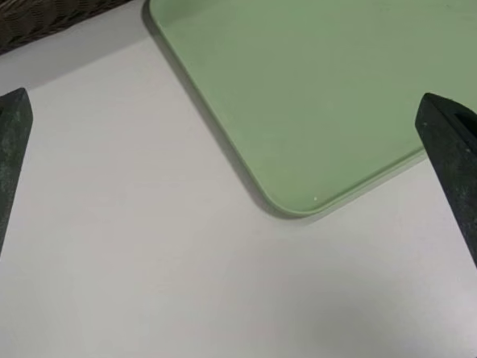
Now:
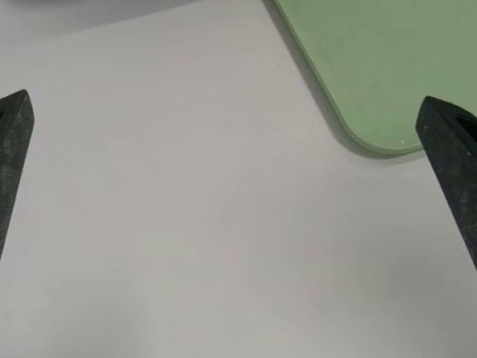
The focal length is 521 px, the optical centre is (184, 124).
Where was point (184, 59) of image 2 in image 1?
[94, 134]
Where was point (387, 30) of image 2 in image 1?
[287, 75]
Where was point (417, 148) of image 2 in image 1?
[331, 200]
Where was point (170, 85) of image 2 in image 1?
[85, 167]
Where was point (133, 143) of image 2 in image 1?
[60, 242]
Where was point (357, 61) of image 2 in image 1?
[263, 115]
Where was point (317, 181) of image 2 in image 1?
[244, 253]
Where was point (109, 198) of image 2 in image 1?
[47, 309]
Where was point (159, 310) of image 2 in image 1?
out of view
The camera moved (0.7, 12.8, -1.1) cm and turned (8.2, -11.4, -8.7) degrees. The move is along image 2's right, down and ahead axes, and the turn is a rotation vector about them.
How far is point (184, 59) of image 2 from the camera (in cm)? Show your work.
Same point in image 1: (94, 134)
Lens distortion: small
With the camera's turn undone = (94, 134) rotated by (-8.2, 11.4, 8.7) degrees = (192, 203)
Parallax in y = 203 - 59 = 144 px
Pixels from centre = 203 - 124 = 79 px
Depth = (focal length * move down - pixels from centre * move ahead) / parallax = (521 * 12.8 - 79 * (-1.1)) / 144 = (6668.8 - (-86.9)) / 144 = 6755.7 / 144 = 46.9 cm
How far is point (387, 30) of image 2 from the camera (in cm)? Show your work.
Same point in image 1: (287, 75)
Lens distortion: small
With the camera's turn undone = (287, 75) rotated by (-8.2, 11.4, 8.7) degrees = (401, 174)
Parallax in y = 174 - 30 = 144 px
Pixels from centre = 174 - 124 = 50 px
Depth = (focal length * move down - pixels from centre * move ahead) / parallax = (521 * 12.8 - 50 * (-1.1)) / 144 = (6668.8 - (-55)) / 144 = 6723.8 / 144 = 46.7 cm
